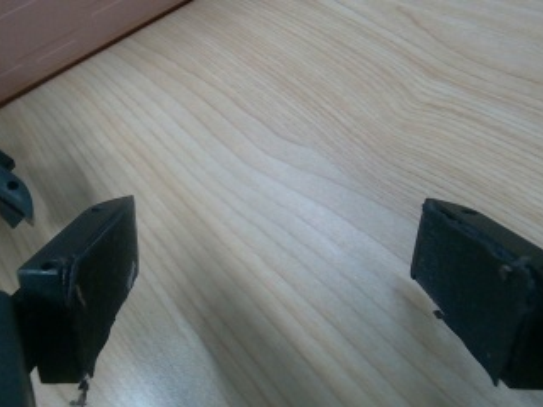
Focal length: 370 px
Input: Looking at this photo, what's the depth of the spot at x=284, y=53? Tell me briefly.
Output: In this image, the depth of the spot at x=284, y=53 is roughly 185 mm.
Input: Looking at this photo, what's the depth of the spot at x=246, y=231? Tell me briefly.
Output: In this image, the depth of the spot at x=246, y=231 is roughly 132 mm.
Input: Looking at this photo, what's the depth of the spot at x=311, y=275? Tell me briefly.
Output: In this image, the depth of the spot at x=311, y=275 is roughly 120 mm.
Input: Looking at this photo, what's the depth of the spot at x=372, y=287? Tell me briefly.
Output: In this image, the depth of the spot at x=372, y=287 is roughly 116 mm.
Input: Looking at this photo, what's the depth of the spot at x=391, y=48? Tell me briefly.
Output: In this image, the depth of the spot at x=391, y=48 is roughly 176 mm.
